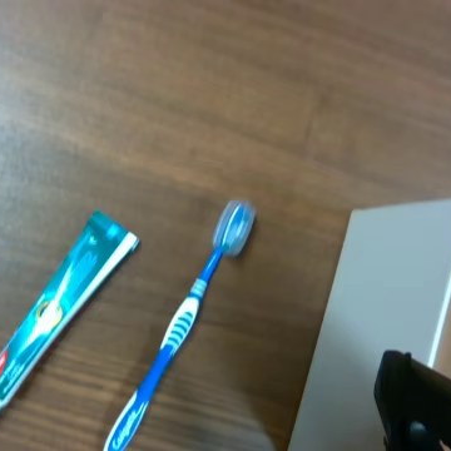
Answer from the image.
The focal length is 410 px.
Q1. Supposing the image were spun a quarter turn twice, would the toothbrush located at column 234, row 226 lie to the right or left of the toothpaste located at column 105, row 243?
A1. Left.

Q2. Which direction, left or right from the camera's perspective, does the toothbrush located at column 234, row 226 travel if someone pushes it directly away from the toothpaste located at column 105, row 243?
A2. Right.

